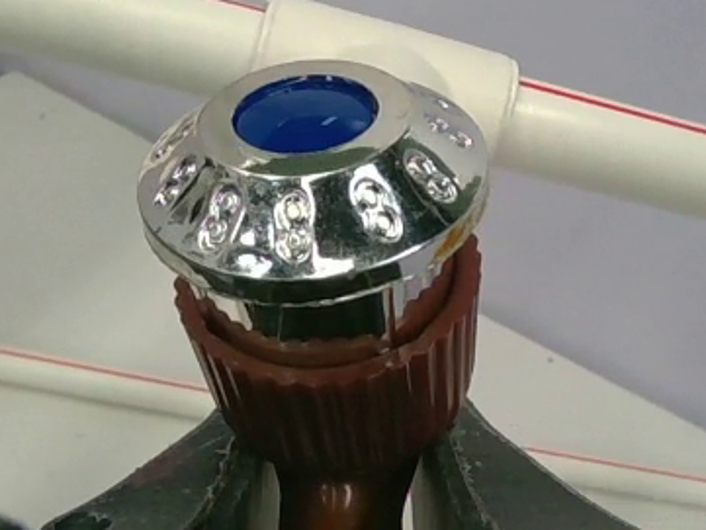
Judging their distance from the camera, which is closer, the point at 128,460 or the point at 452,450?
the point at 452,450

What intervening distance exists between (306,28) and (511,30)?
1.494ft

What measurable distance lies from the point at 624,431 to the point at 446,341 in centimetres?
62.3

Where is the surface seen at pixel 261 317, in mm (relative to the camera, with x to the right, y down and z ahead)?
(-10, 6, 82)

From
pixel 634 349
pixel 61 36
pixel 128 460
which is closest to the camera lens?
pixel 61 36

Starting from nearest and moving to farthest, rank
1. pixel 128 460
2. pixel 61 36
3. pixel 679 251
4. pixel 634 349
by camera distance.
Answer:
pixel 61 36 → pixel 128 460 → pixel 679 251 → pixel 634 349

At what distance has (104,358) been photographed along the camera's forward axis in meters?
0.58

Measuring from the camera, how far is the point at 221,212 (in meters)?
0.08

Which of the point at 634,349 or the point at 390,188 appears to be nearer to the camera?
the point at 390,188

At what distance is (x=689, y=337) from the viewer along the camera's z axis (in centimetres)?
66.1

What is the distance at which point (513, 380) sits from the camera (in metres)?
0.67

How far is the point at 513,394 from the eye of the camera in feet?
2.16

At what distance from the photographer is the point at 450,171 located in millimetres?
85

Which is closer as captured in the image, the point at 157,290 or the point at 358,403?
the point at 358,403

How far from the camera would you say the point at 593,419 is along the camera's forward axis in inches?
25.87

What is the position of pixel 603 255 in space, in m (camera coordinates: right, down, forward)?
(0.217, -0.008, 0.658)

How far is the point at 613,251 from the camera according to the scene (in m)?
0.65

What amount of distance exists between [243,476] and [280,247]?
0.03 metres

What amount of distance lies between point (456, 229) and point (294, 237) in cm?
1.7

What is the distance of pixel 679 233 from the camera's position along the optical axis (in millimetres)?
618

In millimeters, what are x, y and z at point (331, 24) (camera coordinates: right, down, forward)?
(-5, -56, 178)

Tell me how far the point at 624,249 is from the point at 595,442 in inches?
6.53

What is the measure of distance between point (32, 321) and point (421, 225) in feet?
1.89
